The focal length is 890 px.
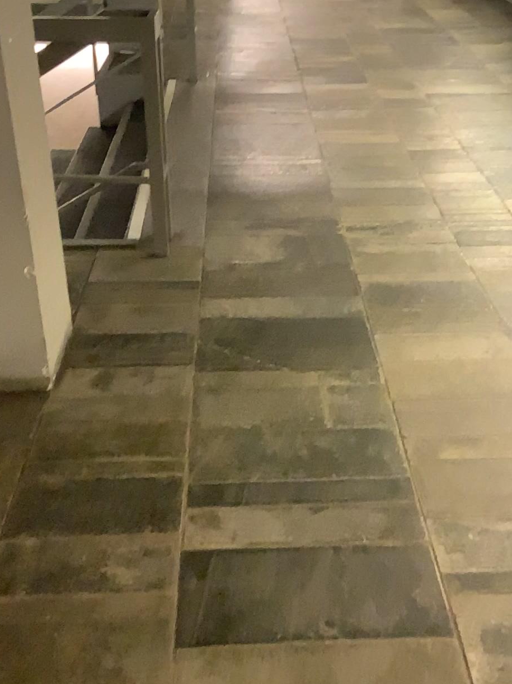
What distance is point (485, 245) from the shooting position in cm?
359

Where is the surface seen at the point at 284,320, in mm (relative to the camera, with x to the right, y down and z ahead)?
(99, -73, 3037)

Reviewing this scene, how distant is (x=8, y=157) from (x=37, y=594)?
3.73 feet

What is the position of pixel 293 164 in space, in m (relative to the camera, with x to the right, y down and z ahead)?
(0.19, -0.89, 4.44)

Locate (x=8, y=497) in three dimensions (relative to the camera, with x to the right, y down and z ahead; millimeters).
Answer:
(-619, 386, 2264)

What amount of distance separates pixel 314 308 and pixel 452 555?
4.09 ft

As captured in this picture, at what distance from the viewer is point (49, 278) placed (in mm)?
2686

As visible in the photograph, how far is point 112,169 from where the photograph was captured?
4.65 metres

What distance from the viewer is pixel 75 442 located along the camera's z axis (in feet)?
8.09

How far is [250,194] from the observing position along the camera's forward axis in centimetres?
409

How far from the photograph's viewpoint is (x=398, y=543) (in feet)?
6.87

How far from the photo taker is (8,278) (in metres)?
2.55

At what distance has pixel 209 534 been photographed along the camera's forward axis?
213 cm

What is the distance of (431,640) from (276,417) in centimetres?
86

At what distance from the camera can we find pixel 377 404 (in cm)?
260

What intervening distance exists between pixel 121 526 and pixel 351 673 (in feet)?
2.22

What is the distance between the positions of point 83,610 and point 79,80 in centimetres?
162
